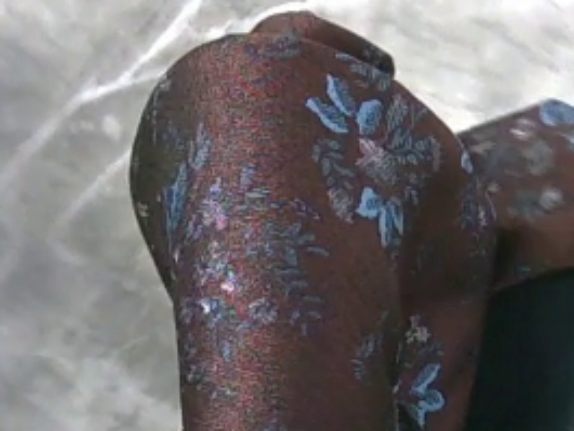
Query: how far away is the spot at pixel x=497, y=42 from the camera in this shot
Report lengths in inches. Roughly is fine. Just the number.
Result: 7
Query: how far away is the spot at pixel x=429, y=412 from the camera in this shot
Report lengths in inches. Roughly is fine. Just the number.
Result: 5
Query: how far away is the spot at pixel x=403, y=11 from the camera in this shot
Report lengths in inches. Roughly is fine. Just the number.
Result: 8
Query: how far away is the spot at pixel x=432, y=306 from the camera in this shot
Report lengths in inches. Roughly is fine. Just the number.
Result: 5
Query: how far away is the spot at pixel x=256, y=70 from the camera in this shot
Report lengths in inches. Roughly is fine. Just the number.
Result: 5
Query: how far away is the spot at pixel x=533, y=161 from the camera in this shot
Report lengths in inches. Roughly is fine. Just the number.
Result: 6
